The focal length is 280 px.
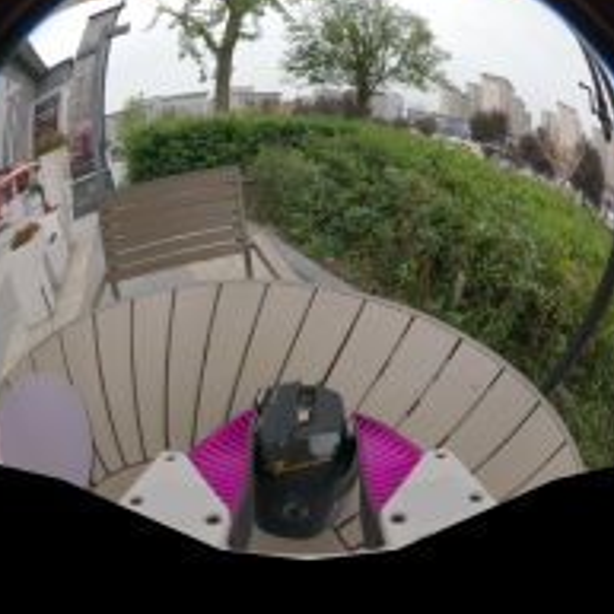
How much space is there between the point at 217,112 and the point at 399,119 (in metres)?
4.694

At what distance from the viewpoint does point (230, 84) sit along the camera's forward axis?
11.098ft

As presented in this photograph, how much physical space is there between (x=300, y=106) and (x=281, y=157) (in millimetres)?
3892

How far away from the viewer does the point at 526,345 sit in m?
1.086

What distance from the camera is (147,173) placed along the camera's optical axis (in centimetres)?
245.0

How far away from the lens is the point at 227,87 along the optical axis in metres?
3.386

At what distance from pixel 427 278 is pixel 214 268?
4.759ft

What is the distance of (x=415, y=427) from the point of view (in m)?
0.228

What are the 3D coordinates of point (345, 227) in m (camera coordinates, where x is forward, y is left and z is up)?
(2.033, -0.288, 0.601)

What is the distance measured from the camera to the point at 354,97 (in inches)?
198.40

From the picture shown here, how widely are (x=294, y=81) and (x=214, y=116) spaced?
10.743 ft

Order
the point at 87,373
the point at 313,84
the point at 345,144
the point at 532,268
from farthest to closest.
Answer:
the point at 313,84 → the point at 345,144 → the point at 532,268 → the point at 87,373

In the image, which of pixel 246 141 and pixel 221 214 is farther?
pixel 246 141

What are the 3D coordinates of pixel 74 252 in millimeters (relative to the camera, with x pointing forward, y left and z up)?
(2307, 2695, 628)

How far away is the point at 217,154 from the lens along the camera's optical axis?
9.143 feet

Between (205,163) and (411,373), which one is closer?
(411,373)

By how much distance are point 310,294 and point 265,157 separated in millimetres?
2499

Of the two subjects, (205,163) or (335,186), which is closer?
(335,186)

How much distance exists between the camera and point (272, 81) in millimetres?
4251

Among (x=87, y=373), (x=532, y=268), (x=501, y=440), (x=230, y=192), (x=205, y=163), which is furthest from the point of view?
(x=205, y=163)

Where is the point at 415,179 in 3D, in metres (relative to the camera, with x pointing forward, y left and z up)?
(1.608, -0.714, 0.843)

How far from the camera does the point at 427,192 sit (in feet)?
4.998

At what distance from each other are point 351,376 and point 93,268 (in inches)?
105.26
